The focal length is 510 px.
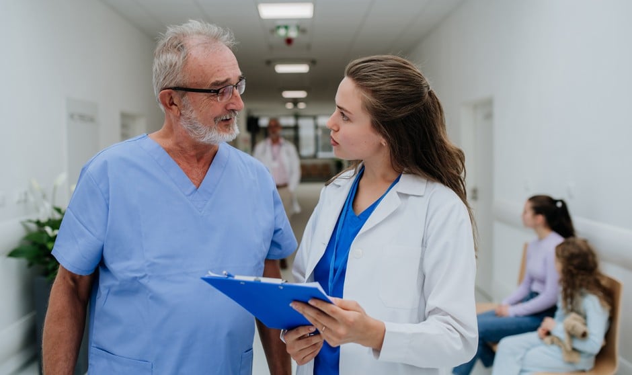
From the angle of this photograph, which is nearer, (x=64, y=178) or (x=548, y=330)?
(x=548, y=330)

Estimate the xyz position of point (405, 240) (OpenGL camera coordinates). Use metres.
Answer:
(0.21, -0.13, -1.20)

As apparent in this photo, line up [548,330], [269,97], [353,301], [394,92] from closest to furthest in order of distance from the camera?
[353,301] → [394,92] → [548,330] → [269,97]

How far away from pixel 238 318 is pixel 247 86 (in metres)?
11.5

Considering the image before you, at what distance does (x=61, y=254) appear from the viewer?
4.07 feet

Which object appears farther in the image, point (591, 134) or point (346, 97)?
point (591, 134)

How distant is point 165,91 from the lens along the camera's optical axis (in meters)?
1.35

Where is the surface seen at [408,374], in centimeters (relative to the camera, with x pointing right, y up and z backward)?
(21, -43, -118)

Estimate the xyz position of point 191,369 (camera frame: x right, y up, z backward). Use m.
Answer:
(-0.31, -0.45, -1.26)

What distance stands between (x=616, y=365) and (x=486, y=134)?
10.1 feet

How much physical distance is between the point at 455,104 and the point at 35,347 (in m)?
4.59

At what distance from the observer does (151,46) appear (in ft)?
21.9

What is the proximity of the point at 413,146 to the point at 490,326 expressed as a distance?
2.01 meters

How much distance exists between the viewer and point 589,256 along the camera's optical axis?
8.48 ft

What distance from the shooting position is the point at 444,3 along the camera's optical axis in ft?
17.1

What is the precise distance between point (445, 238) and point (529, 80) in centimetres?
312

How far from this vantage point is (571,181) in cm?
330

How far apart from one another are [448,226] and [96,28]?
15.0ft

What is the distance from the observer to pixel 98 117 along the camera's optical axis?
15.8 ft

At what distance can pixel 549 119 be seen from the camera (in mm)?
3547

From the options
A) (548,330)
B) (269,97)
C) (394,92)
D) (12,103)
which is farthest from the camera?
(269,97)

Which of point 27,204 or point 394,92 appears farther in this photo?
point 27,204

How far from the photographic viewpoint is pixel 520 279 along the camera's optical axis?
11.5 feet
